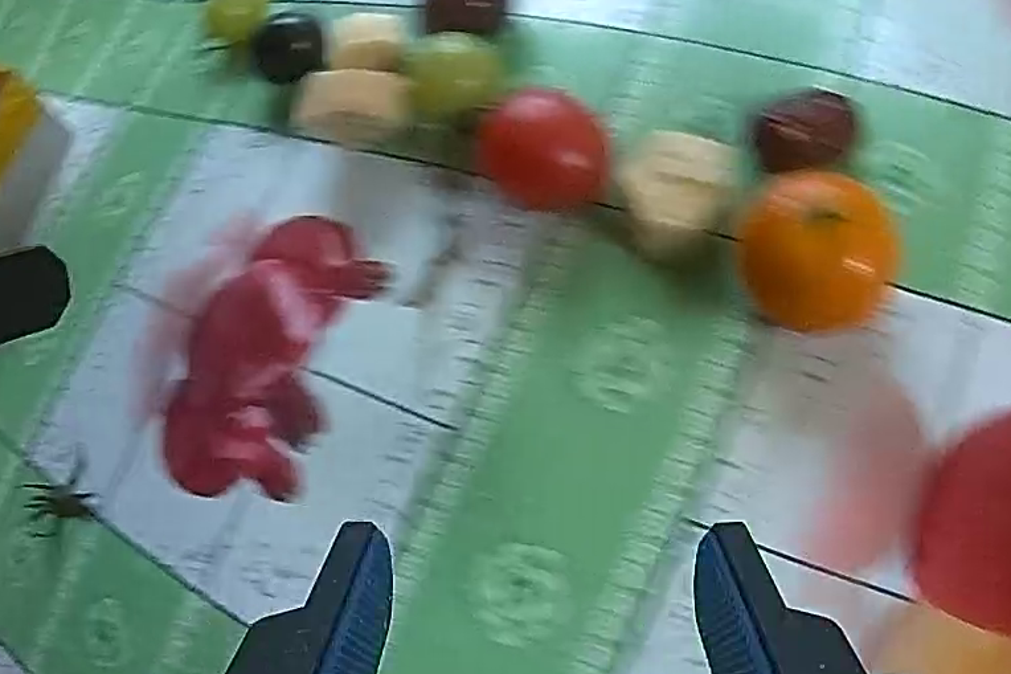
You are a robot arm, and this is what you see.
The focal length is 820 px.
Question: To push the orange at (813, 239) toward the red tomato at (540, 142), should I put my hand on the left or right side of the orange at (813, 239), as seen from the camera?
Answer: Right

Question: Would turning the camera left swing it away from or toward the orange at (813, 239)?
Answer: Away from

